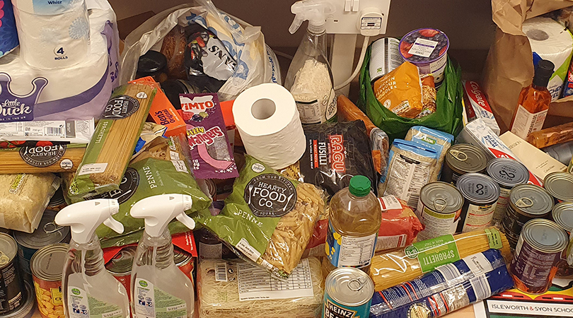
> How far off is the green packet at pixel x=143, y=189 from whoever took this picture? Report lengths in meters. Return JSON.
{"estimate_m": 1.47}
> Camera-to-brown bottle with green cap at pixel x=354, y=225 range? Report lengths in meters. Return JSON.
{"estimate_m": 1.46}
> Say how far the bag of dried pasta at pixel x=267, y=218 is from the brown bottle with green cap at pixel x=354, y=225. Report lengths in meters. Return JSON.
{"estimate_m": 0.15}
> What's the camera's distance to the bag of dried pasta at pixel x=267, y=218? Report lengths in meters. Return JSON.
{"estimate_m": 1.50}
